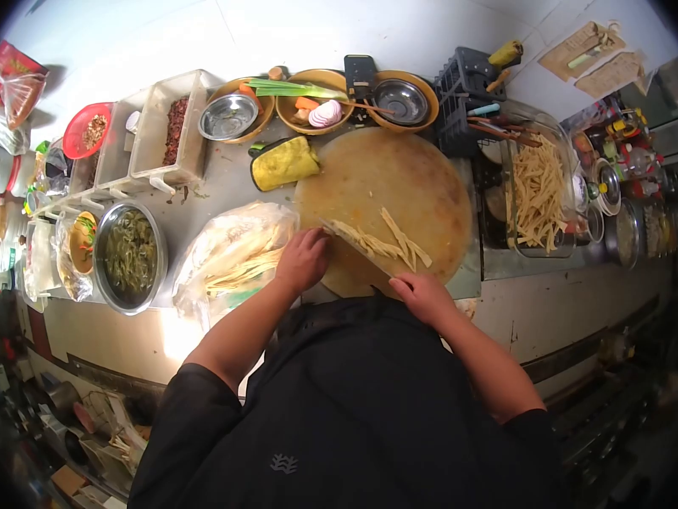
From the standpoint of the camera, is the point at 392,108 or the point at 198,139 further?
the point at 392,108

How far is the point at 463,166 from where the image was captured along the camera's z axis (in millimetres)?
617

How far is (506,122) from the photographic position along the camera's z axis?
1.236 feet

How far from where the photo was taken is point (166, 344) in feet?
4.21

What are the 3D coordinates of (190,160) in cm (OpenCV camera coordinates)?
(-34.4, -21.5, 50.3)

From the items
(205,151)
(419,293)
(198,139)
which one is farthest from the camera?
(205,151)

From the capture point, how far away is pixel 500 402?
0.928 feet

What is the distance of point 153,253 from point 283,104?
19.59 inches

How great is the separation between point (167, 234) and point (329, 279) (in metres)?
0.45

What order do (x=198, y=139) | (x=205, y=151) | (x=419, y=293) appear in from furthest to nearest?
(x=205, y=151) → (x=198, y=139) → (x=419, y=293)

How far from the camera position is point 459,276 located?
59.9 centimetres

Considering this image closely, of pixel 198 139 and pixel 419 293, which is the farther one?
pixel 198 139

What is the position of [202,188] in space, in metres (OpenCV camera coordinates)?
(-0.350, -0.170, 0.590)

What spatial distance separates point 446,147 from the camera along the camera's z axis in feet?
1.94

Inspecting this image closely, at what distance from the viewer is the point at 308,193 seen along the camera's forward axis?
0.58 metres

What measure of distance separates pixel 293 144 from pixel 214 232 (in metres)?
0.27

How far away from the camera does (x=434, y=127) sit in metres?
0.60

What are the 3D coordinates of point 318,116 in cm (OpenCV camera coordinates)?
(-4.8, -31.8, 54.1)

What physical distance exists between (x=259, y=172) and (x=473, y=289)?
600 mm

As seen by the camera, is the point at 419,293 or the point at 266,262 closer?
the point at 419,293

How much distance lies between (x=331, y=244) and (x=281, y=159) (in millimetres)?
225

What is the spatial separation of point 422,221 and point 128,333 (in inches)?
77.06

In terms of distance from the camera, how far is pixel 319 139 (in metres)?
0.60
